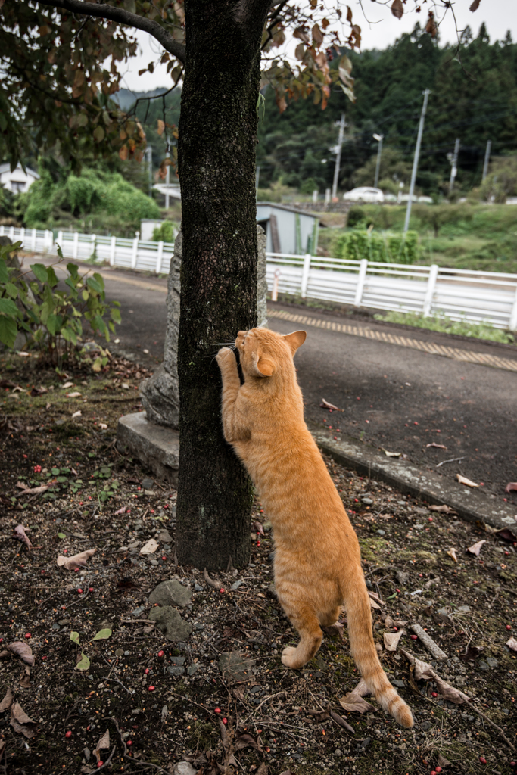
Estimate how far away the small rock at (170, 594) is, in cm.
215.2
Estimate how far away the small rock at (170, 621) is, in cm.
201.8
